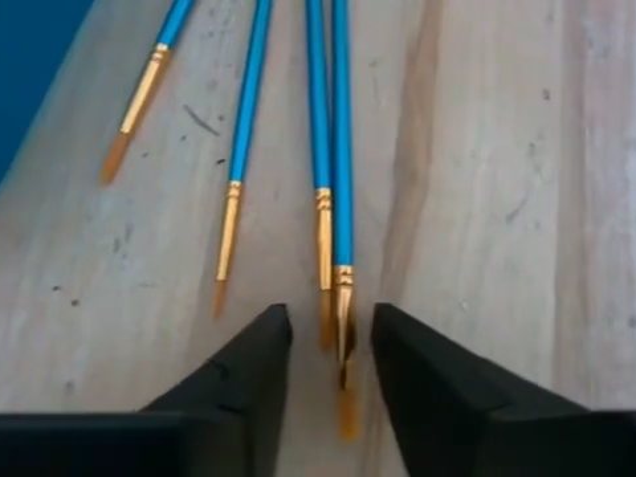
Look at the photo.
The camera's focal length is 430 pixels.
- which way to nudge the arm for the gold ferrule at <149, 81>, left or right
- left
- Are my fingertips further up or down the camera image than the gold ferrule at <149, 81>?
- down
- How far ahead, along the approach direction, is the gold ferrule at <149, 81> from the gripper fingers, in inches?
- 0.9 in
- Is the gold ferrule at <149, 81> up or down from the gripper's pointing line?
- up
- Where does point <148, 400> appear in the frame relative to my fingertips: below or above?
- below
